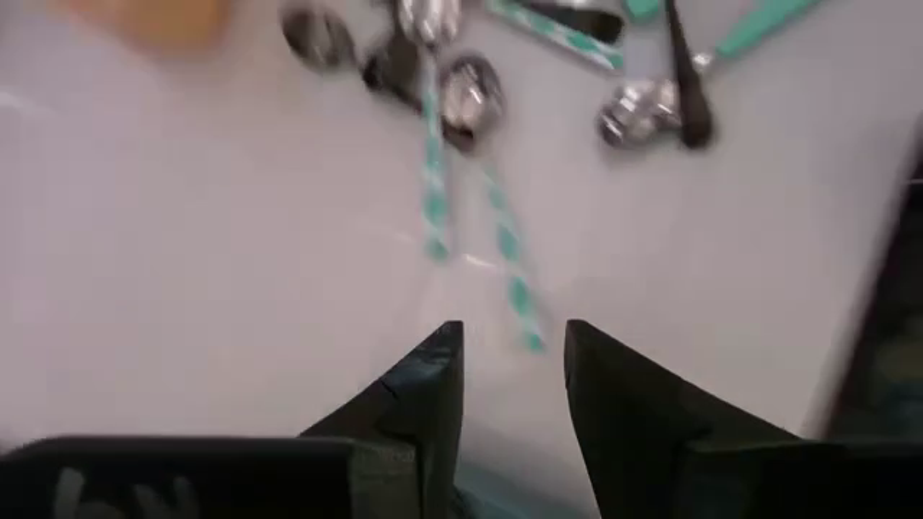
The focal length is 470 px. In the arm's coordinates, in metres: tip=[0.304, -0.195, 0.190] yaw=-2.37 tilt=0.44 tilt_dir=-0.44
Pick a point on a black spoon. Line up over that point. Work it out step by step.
Black spoon: at (697, 130)
Going straight down, the gripper lands at: (532, 313)
Error right in the picture ≈ 0.098 m
Error up in the picture ≈ 0.108 m
Picture right, in the arm's axes = (cos(yaw), sin(yaw)) = (cos(-2.37), sin(-2.37)) = (-0.717, -0.697)
Picture up, in the arm's axes = (-sin(yaw), cos(yaw)) = (0.697, -0.717)
Move = error right × picture right + error up × picture up = 0.098 × (-0.717, -0.697) + 0.108 × (0.697, -0.717) = (0.005, -0.146) m
Target = tip + move = (0.304, -0.195) + (0.005, -0.146) = (0.309, -0.341) m
Distance to move = √(0.005² + (-0.146)²) = 0.146 m
Lined up already (within 0.02 m)? 0.146 ≥ 0.02, so no
